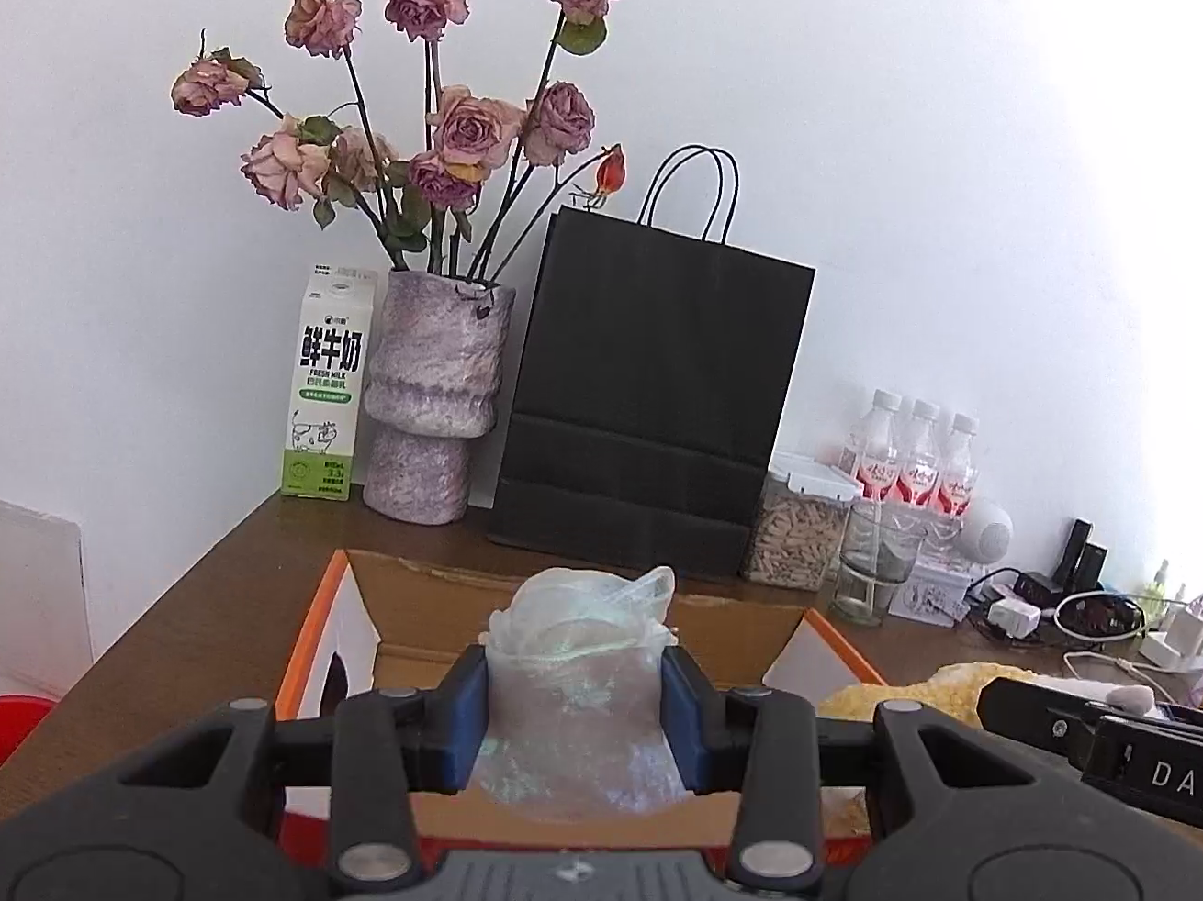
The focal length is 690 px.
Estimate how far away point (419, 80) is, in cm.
63.0
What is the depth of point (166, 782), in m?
0.07
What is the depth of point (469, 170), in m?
0.49
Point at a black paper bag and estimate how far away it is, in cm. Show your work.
Location: (662, 340)
Endpoints: (520, 371), (776, 429)
Size in pixels = sqrt((776 - 520)**2 + (429 - 371)**2) = 262 px
Physical size ~ 24.9 cm
Depth = focal length * physical size / size in pixels = 690 * 24.9 / 262 = 65.6 cm
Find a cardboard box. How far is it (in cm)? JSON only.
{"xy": [331, 357], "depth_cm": 62.8}
